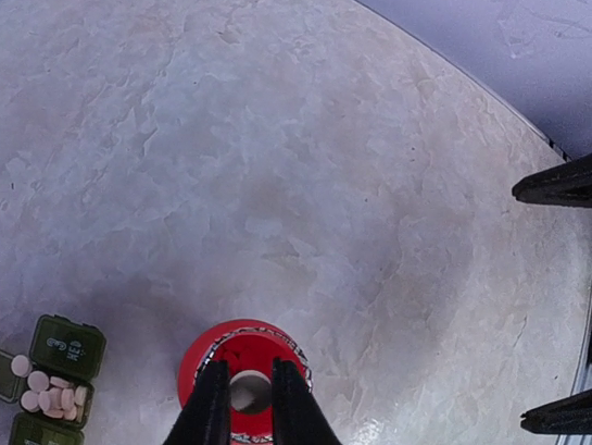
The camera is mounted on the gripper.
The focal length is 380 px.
- Going by the picture from the wrist, should the gripper shift up or shift down to point at the containers at x=50, y=385? Use a full sentence.
- Pointing the TCP at the containers at x=50, y=385 means moving it in the image down.
- What is the lateral distance, with direction, from the gripper tips to the containers at x=50, y=385 (mm)? Use a full sentence.
- The lateral shift required before the jaws line up with the containers at x=50, y=385 is 106 mm to the left.
- Fingertips to the white pill at x=250, y=394: how far (mm)? Use a full sentence.
- Measured at the fingertips, my distance to the white pill at x=250, y=394 is 13 mm.
- In gripper-forward terms, how far away is the containers at x=50, y=385 from the tips (mm)? Use a full sentence.
- The fingertips would draw level with the containers at x=50, y=385 after a forward move of 42 mm.
